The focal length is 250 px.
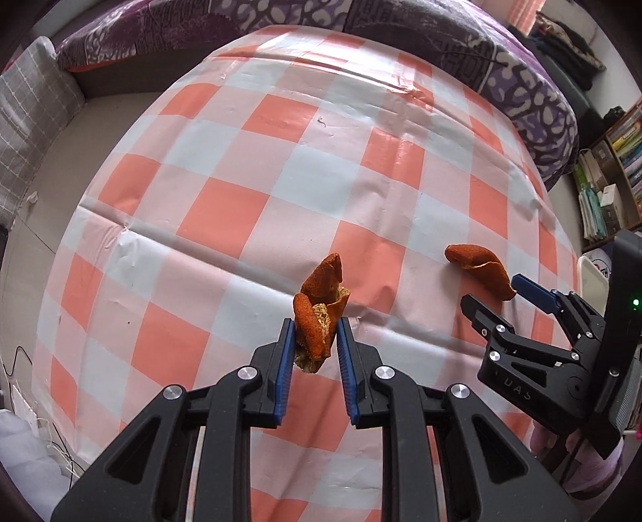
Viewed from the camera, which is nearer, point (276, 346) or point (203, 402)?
point (203, 402)

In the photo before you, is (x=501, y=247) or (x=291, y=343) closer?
(x=291, y=343)

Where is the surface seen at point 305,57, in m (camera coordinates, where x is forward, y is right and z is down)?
(0.224, -0.014, -0.257)

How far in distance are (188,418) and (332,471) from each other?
140 mm

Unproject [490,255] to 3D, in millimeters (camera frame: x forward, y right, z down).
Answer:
(168, 145, -8)

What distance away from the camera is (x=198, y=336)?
0.15 m

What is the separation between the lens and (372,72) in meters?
0.23

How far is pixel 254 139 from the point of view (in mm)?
194

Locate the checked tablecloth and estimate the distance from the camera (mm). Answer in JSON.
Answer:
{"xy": [281, 181], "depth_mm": 187}

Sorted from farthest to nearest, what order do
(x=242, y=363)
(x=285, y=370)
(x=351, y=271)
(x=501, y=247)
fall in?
(x=501, y=247), (x=351, y=271), (x=242, y=363), (x=285, y=370)

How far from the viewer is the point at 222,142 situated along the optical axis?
19.1 cm

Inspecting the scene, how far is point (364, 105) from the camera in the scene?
0.21 m

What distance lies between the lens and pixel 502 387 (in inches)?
3.83

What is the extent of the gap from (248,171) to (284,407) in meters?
0.17

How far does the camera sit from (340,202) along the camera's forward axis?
0.19 meters

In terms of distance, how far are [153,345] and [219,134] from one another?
188 millimetres

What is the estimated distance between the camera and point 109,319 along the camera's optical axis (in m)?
0.15

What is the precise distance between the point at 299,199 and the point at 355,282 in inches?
2.95
